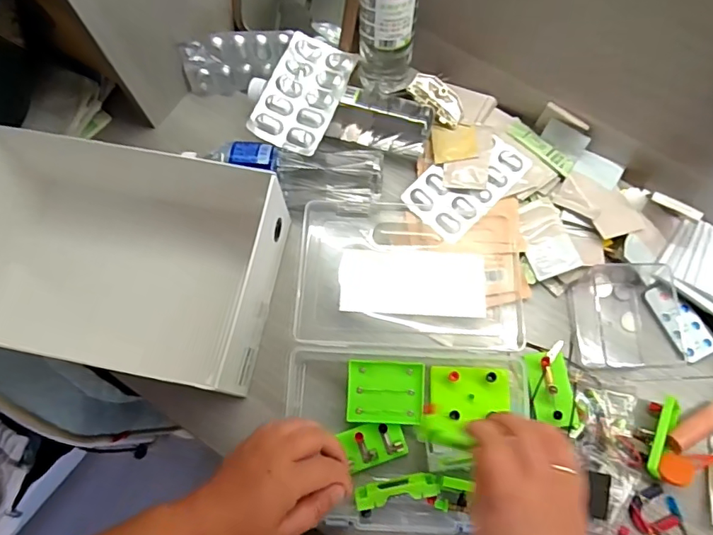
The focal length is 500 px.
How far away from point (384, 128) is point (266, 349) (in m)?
0.28

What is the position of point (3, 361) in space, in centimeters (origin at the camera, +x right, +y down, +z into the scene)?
(-45.8, 12.2, 65.7)

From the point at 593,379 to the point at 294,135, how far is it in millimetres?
404

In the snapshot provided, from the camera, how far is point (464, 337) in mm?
528

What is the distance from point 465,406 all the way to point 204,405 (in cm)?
25.5

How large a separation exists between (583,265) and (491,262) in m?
0.09

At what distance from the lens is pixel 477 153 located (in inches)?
22.35

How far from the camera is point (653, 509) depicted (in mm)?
480

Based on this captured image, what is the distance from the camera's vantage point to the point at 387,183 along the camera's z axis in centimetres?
58.1

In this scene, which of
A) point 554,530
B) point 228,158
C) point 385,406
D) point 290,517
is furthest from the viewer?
point 228,158

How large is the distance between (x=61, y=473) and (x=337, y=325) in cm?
100.3

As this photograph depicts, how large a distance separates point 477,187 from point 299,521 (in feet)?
1.25

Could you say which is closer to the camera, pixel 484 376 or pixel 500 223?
pixel 484 376

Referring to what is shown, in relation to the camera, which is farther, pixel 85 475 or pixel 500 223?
pixel 85 475

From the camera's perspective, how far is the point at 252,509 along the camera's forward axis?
14.86 inches

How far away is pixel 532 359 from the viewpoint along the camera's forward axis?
1.678 feet

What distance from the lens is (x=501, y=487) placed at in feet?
1.14

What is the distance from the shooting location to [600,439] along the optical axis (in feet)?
1.60

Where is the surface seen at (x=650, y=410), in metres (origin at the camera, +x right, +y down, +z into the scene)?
(0.294, 0.143, 0.502)

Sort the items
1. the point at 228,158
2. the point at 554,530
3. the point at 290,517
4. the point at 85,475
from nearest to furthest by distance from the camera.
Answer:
the point at 554,530 → the point at 290,517 → the point at 228,158 → the point at 85,475

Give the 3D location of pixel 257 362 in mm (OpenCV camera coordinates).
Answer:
(-104, 100, 529)

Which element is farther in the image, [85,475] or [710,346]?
[85,475]

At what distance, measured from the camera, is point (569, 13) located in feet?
1.64
